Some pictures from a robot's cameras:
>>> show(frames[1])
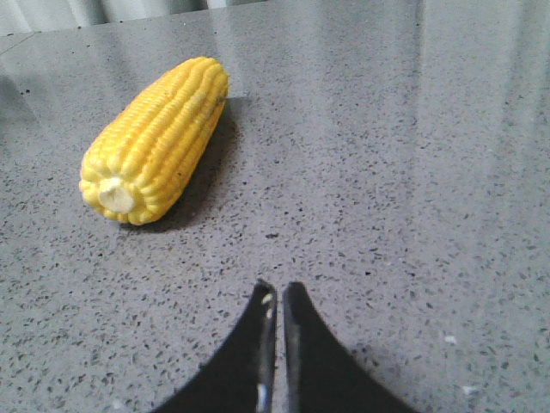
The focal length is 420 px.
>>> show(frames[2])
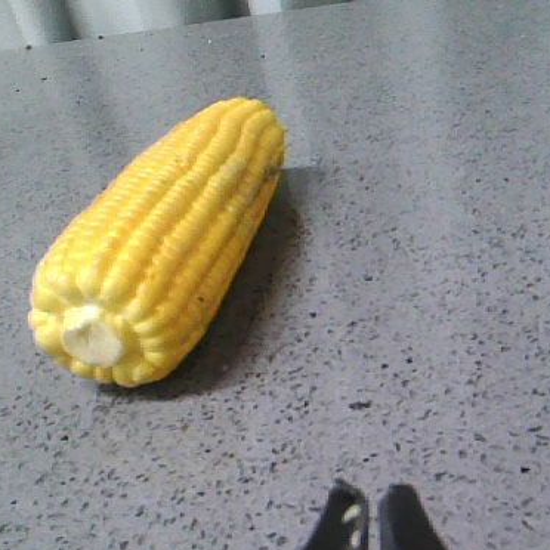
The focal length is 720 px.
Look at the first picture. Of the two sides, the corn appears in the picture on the left.
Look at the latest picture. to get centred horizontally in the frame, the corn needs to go right.
